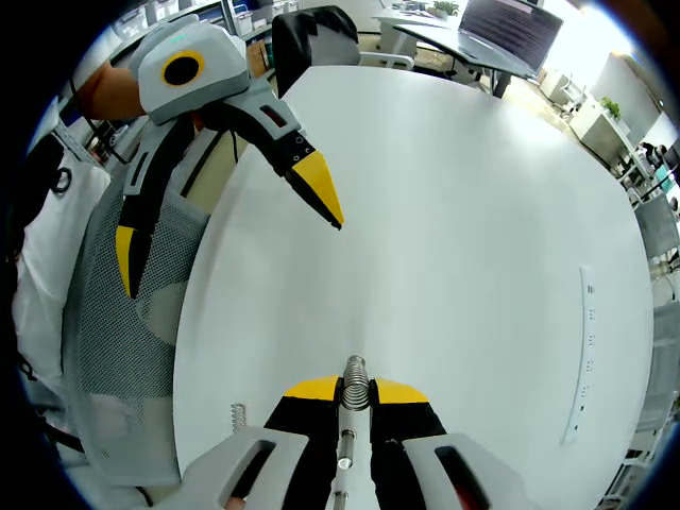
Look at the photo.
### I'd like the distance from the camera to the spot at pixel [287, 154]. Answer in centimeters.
It's about 11.7 centimeters away.

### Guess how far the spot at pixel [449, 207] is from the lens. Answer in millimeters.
The camera is 248 millimeters from the spot at pixel [449, 207].

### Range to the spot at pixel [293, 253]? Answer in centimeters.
Around 23.6 centimeters.

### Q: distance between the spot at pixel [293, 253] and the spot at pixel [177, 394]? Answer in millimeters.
Straight line: 242 millimeters.

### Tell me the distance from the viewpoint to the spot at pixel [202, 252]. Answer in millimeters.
It's about 241 millimeters away.

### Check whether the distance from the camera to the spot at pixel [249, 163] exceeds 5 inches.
yep

